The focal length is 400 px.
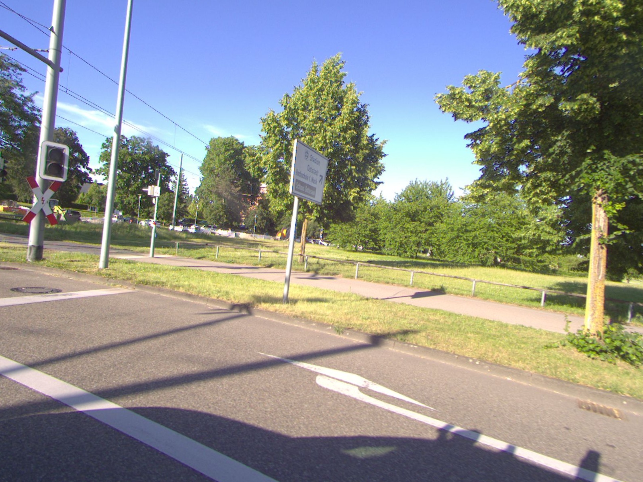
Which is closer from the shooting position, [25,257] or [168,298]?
[168,298]

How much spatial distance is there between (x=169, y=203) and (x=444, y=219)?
172 ft

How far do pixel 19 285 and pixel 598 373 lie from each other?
10303 mm

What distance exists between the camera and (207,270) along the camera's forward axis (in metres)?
14.3

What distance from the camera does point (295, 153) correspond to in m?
7.98

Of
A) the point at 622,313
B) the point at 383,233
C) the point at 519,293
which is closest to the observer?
the point at 622,313

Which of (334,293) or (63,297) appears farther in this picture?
(334,293)

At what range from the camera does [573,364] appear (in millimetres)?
6295

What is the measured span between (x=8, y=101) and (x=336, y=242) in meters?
35.2

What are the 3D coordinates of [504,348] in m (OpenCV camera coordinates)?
(3.30, 1.86, 7.08)

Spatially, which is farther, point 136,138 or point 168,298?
point 136,138

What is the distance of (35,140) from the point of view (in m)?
36.2

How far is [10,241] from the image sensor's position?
17.1 meters

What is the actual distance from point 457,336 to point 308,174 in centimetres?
459

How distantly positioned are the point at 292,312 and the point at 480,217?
1427 inches

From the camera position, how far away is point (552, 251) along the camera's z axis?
13713 millimetres

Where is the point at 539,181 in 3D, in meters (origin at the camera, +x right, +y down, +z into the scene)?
(4.69, -1.23, 8.52)

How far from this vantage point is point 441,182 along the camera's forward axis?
47.1 metres

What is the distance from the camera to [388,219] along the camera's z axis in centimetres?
5235

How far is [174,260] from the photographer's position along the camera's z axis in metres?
16.6

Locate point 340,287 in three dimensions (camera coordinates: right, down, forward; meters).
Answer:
(0.63, 1.51, 13.33)

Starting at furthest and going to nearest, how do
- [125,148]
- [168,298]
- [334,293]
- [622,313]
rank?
[125,148], [622,313], [334,293], [168,298]

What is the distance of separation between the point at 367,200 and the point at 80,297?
13.8m
